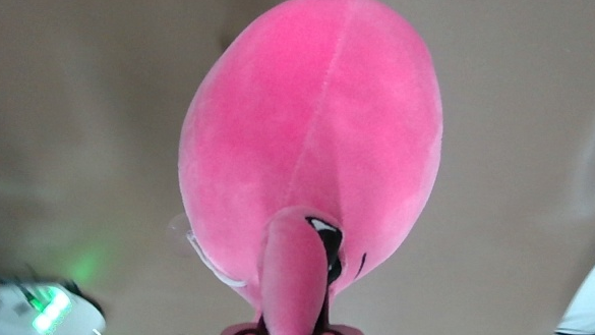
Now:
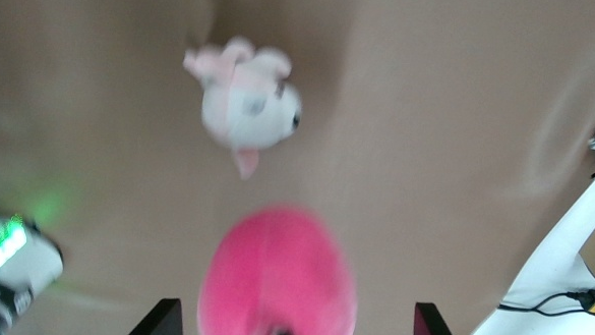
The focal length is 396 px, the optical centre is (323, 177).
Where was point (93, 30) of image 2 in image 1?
[114, 99]
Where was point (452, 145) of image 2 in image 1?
[487, 175]
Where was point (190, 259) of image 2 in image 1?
[227, 307]
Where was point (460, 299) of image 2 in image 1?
[511, 330]
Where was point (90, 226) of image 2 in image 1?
[127, 283]
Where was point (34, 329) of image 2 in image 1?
out of view
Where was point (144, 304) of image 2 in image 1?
out of view
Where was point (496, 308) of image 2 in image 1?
out of view
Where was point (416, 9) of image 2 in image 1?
[436, 45]
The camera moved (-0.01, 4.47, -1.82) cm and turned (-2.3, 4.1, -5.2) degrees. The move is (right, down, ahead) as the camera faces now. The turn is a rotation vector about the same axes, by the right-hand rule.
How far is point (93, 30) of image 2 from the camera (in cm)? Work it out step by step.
Match in image 1: (114, 99)
Lens distortion: small
Without the rotation = (114, 99) rotated by (2.3, -4.1, 5.2) degrees = (83, 58)
Disparity in y = 58 - 30 = 28 px
Pixels from centre = 58 - 177 = -119 px
Depth = (focal length * move down - pixels from centre * move ahead) / disparity = (396 * 4.47 - (-119) * (-1.82)) / 28 = (1770.12 - 216.58) / 28 = 1553.54 / 28 = 55.5 cm
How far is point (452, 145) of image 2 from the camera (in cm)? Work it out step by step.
Match in image 1: (487, 175)
Lens distortion: small
Without the rotation = (487, 175) rotated by (2.3, -4.1, 5.2) degrees = (455, 173)
Disparity in y = 173 - 145 = 28 px
Pixels from centre = 173 - 177 = -4 px
Depth = (focal length * move down - pixels from centre * move ahead) / disparity = (396 * 4.47 - (-4) * (-1.82)) / 28 = (1770.12 - 7.28) / 28 = 1762.84 / 28 = 63.0 cm
